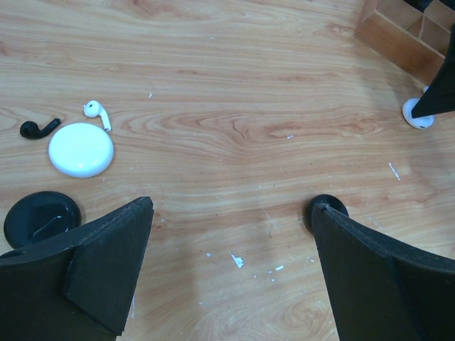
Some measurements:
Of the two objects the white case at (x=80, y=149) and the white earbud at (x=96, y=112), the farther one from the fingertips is the white earbud.
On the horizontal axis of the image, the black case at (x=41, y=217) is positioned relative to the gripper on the left.
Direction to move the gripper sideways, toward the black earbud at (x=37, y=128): left.
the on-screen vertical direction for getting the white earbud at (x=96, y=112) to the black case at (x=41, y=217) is down
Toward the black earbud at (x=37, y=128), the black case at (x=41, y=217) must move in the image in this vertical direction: up.
